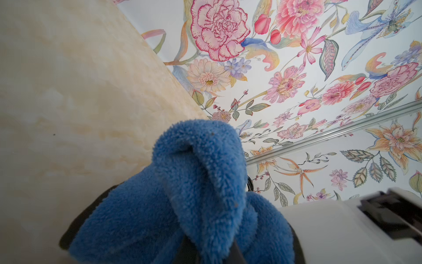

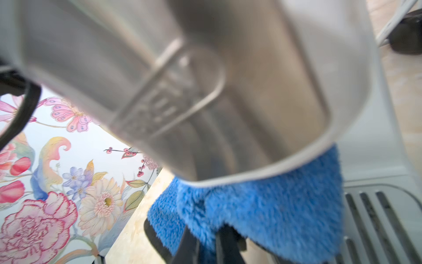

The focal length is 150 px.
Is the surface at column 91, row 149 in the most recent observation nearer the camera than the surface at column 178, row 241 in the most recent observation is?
no
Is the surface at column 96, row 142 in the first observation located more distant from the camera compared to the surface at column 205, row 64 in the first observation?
no
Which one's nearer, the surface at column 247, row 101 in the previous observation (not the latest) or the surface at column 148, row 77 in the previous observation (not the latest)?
Of the two, the surface at column 247, row 101 in the previous observation (not the latest) and the surface at column 148, row 77 in the previous observation (not the latest), the one nearest the camera is the surface at column 148, row 77 in the previous observation (not the latest).
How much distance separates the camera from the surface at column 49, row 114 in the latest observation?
The surface at column 49, row 114 in the latest observation has a depth from the camera of 38.5 centimeters.
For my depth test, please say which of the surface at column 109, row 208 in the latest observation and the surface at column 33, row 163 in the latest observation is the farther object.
Of the surface at column 109, row 208 in the latest observation and the surface at column 33, row 163 in the latest observation, the one with the larger depth is the surface at column 109, row 208 in the latest observation.
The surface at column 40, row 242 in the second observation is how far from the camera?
The camera sees the surface at column 40, row 242 in the second observation at a depth of 35.3 centimeters.
